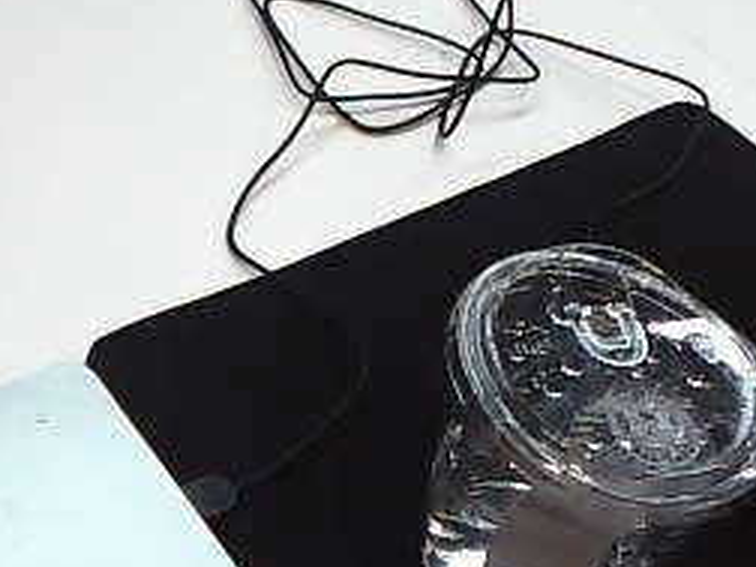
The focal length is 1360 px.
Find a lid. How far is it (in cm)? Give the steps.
Pixel: (625, 388)
Edges: (480, 276), (752, 488)
Span in pixels = √((752 − 480)² + (488 − 276)²) = 345 px
Real span ≈ 9.4 cm
Distance = focal length × real span ÷ span in pixels = 1360 × 9.4 ÷ 345 = 37.1 cm
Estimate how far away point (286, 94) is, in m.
0.636
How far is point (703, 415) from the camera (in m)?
0.384
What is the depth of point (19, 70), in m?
0.613
